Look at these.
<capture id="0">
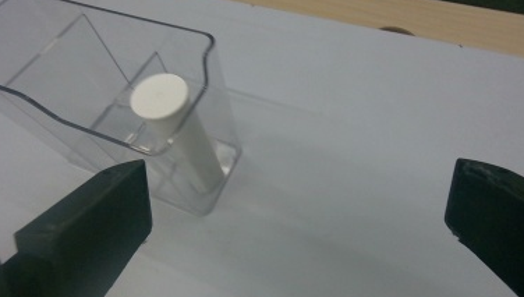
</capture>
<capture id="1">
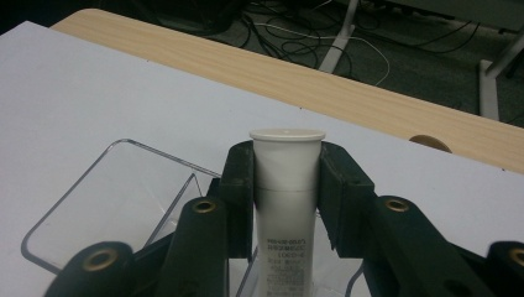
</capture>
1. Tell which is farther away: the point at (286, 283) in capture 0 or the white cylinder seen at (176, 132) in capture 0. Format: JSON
{"estimate": "point at (286, 283) in capture 0"}
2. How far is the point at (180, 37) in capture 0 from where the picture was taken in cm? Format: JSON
{"estimate_cm": 15.1}
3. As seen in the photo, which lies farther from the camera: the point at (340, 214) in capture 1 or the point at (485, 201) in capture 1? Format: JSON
{"estimate": "point at (485, 201) in capture 1"}
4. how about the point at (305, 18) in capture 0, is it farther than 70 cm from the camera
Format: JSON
{"estimate": false}
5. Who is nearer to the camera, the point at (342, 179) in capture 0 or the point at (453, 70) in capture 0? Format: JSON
{"estimate": "point at (342, 179) in capture 0"}
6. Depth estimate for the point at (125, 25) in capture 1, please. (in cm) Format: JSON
{"estimate_cm": 41.4}
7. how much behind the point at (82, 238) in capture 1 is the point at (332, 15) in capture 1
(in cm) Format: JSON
{"estimate_cm": 151.3}
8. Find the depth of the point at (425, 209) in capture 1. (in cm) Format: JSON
{"estimate_cm": 22.6}
